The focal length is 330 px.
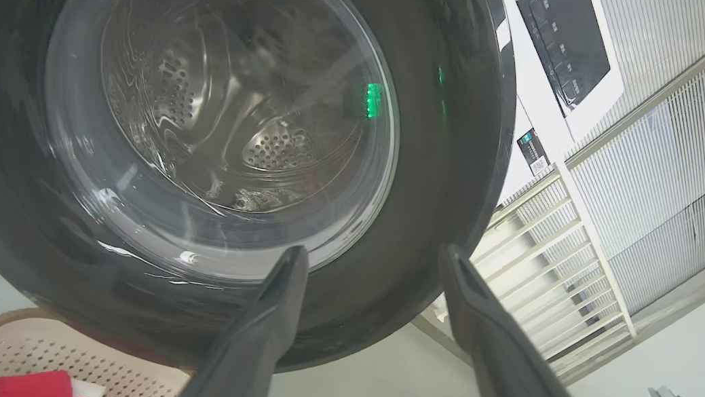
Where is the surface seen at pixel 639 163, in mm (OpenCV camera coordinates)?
(1366, -173, 1462)

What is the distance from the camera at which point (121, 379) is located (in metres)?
0.434

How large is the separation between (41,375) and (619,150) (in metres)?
1.952

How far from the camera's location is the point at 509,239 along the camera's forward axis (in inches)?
63.16

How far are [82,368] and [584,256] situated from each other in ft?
6.772

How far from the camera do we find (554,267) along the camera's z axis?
1.693 metres

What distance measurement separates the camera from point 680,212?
1.620 meters

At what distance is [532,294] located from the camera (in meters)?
1.781

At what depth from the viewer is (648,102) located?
132.5 cm

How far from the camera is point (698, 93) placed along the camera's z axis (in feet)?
4.333

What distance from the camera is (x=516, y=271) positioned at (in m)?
1.694

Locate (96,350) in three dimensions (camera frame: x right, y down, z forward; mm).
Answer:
(-324, 192, 408)

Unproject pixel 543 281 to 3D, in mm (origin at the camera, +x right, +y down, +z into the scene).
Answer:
(1077, 468, 1744)

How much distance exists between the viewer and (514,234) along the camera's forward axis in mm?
1596

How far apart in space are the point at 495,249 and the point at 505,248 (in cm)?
5.5

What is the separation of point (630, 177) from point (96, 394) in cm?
203.6
